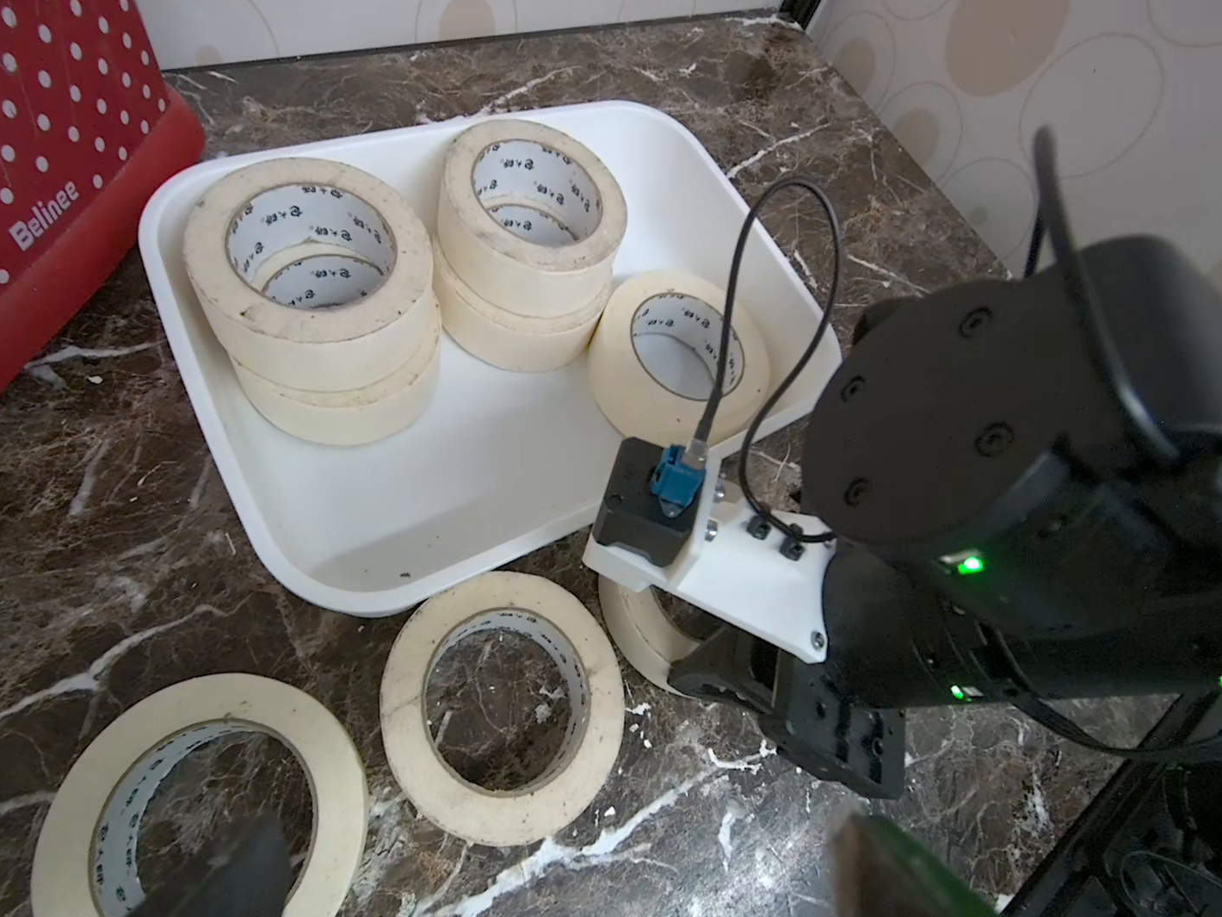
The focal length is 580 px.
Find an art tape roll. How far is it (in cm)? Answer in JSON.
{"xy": [523, 604], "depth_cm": 29.0}
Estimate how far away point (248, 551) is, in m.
0.304
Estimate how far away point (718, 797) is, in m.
0.314
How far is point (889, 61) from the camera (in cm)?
65.3
